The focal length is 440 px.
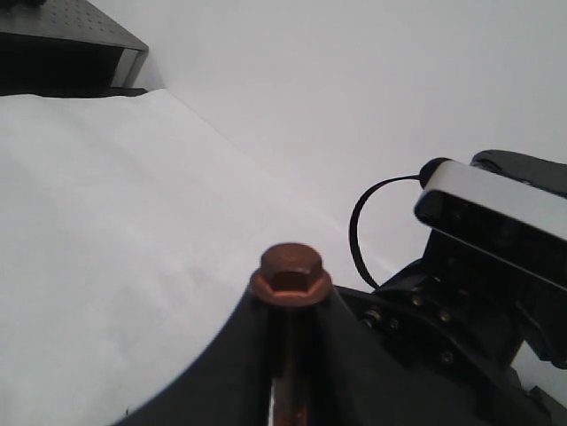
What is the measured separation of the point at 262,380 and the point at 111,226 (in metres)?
0.373

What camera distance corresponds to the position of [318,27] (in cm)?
66.7

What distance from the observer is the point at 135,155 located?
55.7 cm

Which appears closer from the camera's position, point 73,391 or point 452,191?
point 452,191

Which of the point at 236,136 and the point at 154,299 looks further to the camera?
the point at 236,136

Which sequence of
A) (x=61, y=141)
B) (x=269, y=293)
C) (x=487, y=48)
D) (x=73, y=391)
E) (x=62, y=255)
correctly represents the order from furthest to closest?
(x=487, y=48)
(x=61, y=141)
(x=62, y=255)
(x=73, y=391)
(x=269, y=293)

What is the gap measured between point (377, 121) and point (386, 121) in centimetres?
1.3

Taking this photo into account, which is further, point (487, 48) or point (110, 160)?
point (487, 48)

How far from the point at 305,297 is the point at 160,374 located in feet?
0.868

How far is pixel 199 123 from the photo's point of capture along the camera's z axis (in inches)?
29.83

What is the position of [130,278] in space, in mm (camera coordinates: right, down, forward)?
(-133, 73, 380)

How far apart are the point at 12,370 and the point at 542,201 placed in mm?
294

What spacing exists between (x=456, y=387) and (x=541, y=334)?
0.233 feet

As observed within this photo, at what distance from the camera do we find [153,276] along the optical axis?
398 millimetres

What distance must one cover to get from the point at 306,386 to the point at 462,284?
0.124 metres

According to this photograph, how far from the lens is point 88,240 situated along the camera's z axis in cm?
38.8

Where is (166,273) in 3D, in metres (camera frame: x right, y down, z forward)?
(-0.110, 0.074, 0.410)

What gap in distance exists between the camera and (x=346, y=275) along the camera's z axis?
24.44 inches

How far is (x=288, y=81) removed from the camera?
2.315 feet

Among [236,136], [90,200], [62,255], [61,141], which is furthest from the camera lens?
[236,136]

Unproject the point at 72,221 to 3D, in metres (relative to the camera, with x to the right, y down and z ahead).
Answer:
(-0.190, 0.025, 0.396)

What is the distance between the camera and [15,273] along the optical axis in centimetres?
31.9

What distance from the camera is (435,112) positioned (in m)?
0.640
